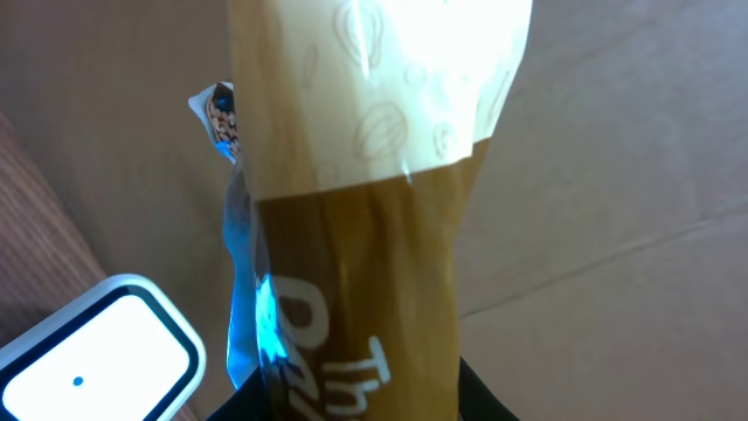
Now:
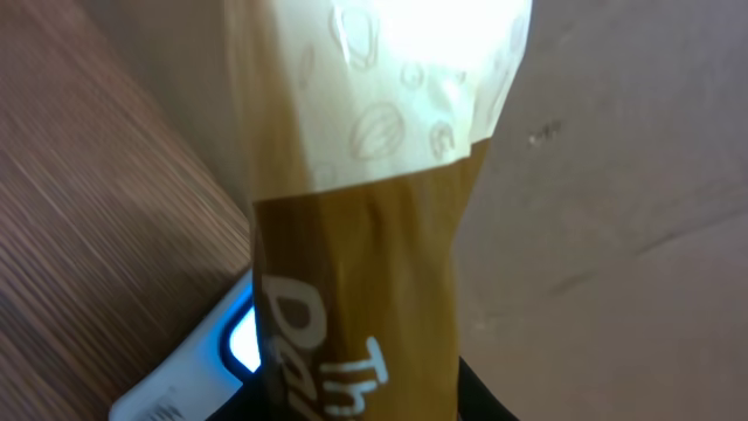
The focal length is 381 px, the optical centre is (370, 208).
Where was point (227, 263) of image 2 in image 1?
[48, 297]
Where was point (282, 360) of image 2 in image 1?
on the gripper
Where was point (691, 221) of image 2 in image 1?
[479, 303]
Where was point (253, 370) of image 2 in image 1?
[17, 419]
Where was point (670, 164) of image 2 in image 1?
[465, 254]
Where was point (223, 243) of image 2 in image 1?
[52, 277]
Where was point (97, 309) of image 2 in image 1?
out of view
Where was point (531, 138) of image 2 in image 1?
hidden
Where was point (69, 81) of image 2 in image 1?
out of view
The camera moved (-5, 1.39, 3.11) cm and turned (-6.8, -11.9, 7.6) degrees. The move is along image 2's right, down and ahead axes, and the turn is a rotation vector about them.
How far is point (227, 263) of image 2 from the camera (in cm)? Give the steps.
Match in image 1: (48, 297)
Lens distortion: small
Without the rotation = (48, 297) rotated by (6.8, 11.9, -7.6) degrees = (179, 273)
Shift in x = 179 - 227 = -48 px
Pixels from centre = 179 - 370 = -191 px
Depth = (focal length · move right - pixels from centre · move ahead) / shift = (381 · (-5) - (-191) · 3.11) / (-48) = (-1905 - (-594.01)) / (-48) = -1310.99 / (-48) = 27.3 cm
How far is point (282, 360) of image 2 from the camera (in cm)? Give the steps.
Match in image 1: it moves with the camera, so can't triangulate
Depth ≈ 6.4 cm
